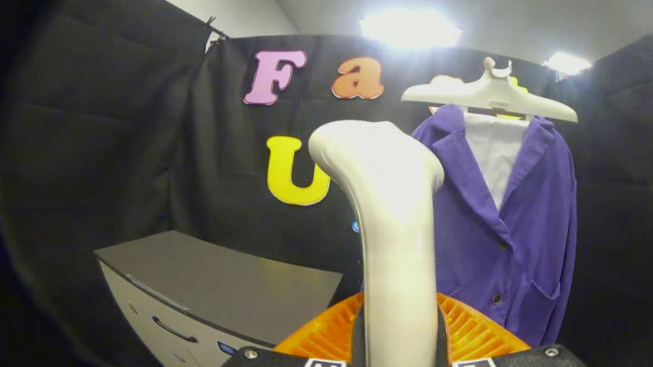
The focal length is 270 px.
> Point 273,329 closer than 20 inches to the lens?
Yep.
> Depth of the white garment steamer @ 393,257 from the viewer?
4.3 inches.
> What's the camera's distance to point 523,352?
2.0 inches.
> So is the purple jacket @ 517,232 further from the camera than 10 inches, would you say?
Yep.
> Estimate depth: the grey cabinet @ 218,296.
17.3 inches.
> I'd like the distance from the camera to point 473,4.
71.4 inches.
